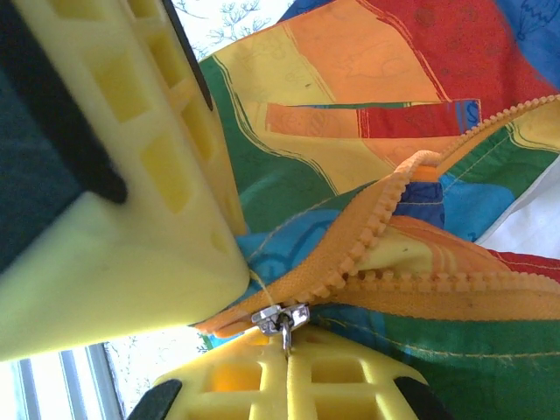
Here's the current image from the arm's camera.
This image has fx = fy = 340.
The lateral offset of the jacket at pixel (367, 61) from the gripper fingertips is 2 inches right.
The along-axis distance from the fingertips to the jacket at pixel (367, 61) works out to 7 inches.
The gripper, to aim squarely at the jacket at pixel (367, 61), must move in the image up.
